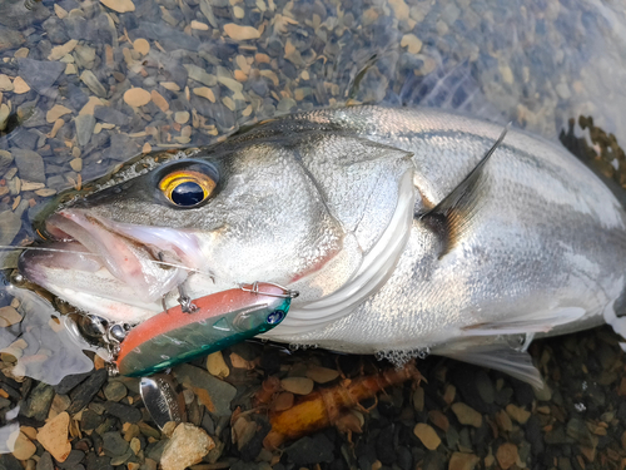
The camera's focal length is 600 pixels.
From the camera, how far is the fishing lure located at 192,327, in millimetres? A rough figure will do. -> Approximately 235 mm.
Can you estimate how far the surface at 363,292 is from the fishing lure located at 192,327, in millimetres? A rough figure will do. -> Approximately 77 mm.
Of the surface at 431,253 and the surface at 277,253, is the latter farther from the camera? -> No.
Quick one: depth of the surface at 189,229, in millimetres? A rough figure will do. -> Approximately 234 mm.
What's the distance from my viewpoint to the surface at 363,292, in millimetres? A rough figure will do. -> Approximately 267 mm.
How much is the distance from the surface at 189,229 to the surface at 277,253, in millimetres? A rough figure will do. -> Approximately 36 mm.
